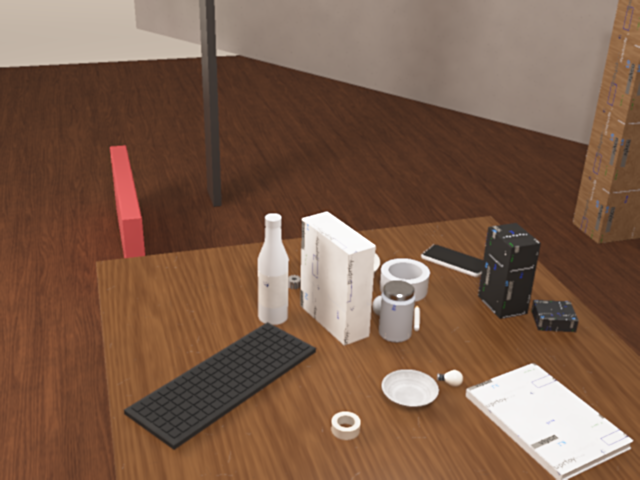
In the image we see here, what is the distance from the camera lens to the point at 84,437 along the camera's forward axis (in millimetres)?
2263

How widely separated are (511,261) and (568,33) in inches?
121.18

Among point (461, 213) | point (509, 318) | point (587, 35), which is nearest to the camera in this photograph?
point (509, 318)

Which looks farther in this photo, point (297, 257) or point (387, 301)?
point (297, 257)

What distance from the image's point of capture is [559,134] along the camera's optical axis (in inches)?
177.42

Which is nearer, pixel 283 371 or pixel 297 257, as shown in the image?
pixel 283 371

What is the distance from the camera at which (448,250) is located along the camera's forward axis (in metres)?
1.88

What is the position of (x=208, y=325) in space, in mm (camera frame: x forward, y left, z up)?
(1597, 227, -174)

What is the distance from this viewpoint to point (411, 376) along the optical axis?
1.45m

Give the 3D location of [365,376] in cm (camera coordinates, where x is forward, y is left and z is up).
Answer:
(146.7, -8.5, -25.5)

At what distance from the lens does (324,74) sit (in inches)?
212.66

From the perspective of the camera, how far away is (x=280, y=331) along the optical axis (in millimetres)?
1561

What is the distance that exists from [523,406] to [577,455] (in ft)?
0.43

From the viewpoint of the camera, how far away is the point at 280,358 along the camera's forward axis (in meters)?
1.48

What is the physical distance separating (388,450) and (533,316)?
524mm

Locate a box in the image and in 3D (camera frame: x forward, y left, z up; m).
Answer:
[554,316], at (1.607, -0.480, -0.157)

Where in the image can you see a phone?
(454, 260)

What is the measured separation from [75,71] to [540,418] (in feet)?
15.49

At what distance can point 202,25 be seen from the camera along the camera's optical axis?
330.1 cm
